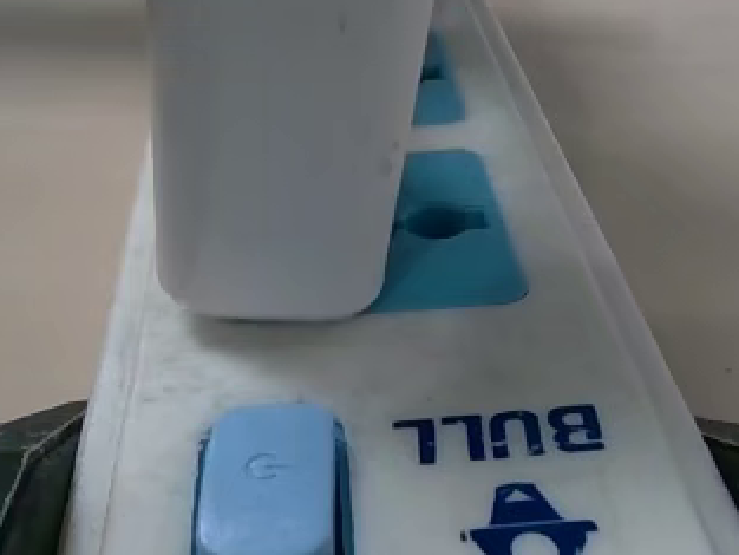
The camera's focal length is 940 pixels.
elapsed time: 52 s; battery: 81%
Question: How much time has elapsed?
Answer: 52 s

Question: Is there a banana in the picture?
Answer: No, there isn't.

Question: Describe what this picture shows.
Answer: A close-up of a white power strip with blue sockets and a blue power button, a white block-shaped plug or adapter standing on it, and dark gripper parts at the lower edges.

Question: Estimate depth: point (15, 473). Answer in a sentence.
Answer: The depth of point (15, 473) is 7.3 centimeters.

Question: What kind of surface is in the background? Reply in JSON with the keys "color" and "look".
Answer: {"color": "beige-grey", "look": "plain and smooth"}

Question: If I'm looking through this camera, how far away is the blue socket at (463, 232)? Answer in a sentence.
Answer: The camera sees the blue socket at (463, 232) at a depth of 10.3 centimeters.

